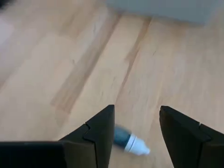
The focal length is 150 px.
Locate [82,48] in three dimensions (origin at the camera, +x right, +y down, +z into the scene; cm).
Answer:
(-4.3, -5.2, 22.7)

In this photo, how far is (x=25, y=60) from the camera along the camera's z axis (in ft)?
0.713

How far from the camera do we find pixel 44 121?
7.02 inches

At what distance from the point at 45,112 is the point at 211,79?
0.224 m

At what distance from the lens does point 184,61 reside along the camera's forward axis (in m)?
0.217

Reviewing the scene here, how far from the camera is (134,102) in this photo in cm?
18.8

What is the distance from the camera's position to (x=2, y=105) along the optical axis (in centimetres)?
18.8

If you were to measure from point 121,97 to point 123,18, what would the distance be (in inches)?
5.70

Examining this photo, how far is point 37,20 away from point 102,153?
25.7cm

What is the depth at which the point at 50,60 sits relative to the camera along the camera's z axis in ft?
0.714

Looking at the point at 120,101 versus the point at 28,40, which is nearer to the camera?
the point at 120,101

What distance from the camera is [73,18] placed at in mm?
257

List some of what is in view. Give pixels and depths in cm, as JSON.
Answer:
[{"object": "white cap", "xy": [130, 141], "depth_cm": 15.4}]

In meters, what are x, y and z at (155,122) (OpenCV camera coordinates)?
(0.052, 0.046, 0.176)

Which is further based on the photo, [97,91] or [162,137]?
[97,91]

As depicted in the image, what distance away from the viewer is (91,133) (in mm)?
65

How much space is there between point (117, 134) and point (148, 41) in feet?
0.497

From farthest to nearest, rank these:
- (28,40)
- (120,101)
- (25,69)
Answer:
(28,40) → (25,69) → (120,101)
